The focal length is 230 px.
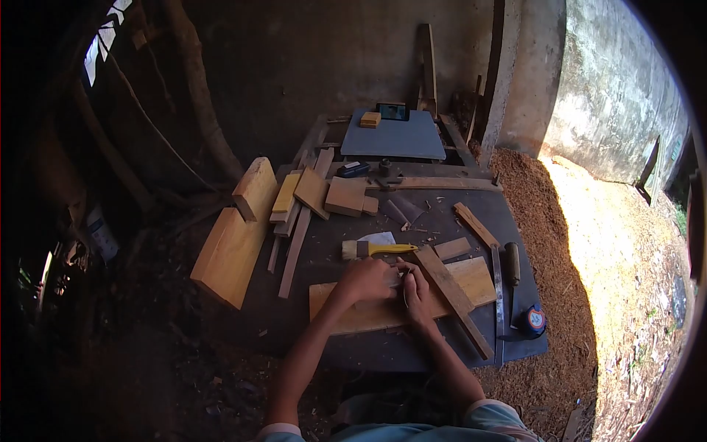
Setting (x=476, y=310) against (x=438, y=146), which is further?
(x=438, y=146)

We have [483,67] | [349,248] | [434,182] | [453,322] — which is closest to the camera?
[453,322]

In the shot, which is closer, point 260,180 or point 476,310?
point 476,310

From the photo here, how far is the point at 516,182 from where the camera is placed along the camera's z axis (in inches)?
54.96

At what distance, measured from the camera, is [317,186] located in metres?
0.598

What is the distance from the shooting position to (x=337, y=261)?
0.530 meters

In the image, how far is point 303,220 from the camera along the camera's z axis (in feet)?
1.862

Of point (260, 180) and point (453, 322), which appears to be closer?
point (453, 322)

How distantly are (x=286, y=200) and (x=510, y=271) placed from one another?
0.582 metres

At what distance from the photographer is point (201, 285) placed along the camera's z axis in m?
0.353

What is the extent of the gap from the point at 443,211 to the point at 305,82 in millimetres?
1167

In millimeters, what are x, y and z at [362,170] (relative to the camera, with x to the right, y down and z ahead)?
(14, -184, 709)

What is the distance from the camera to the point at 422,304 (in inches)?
14.33

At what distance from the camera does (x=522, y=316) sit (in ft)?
1.287

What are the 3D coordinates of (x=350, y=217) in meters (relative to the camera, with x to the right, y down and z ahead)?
(-0.021, -0.028, 0.605)

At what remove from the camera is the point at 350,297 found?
1.071 ft

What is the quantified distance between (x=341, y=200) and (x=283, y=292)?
0.926 feet

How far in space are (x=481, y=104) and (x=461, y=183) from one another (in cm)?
83.2

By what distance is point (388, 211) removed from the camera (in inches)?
24.00

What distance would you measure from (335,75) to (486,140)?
1.016m

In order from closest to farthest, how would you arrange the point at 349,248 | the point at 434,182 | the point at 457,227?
the point at 349,248 < the point at 457,227 < the point at 434,182

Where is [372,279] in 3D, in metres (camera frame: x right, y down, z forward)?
(0.023, 0.081, 0.349)

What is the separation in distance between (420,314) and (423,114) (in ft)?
3.312
